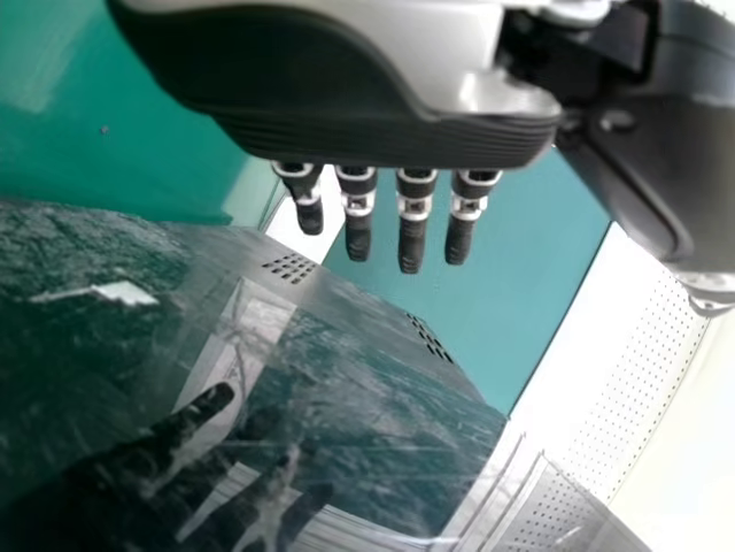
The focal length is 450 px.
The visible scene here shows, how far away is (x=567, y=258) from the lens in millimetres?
704

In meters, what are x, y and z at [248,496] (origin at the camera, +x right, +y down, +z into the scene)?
(-0.024, 0.043, 0.075)

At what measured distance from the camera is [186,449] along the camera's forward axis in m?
0.078

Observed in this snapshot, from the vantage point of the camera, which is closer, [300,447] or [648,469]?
[300,447]

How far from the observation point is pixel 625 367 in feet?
2.333

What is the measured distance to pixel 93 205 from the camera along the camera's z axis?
0.648 ft

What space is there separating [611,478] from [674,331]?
29.5 centimetres

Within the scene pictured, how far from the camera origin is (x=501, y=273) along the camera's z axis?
0.690m

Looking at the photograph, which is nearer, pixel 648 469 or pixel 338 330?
pixel 338 330

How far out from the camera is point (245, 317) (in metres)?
0.175

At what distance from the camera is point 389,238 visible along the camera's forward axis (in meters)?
0.685

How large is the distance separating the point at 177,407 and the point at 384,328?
0.792 feet

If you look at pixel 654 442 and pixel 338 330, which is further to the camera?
pixel 654 442

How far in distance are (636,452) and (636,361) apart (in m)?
0.173

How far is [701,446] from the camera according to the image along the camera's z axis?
2.048ft

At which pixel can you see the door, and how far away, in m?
(286, 391), 0.131 m

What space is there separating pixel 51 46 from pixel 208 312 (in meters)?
0.117

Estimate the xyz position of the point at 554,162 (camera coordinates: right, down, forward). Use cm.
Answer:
(29.2, -16.7, 70.6)
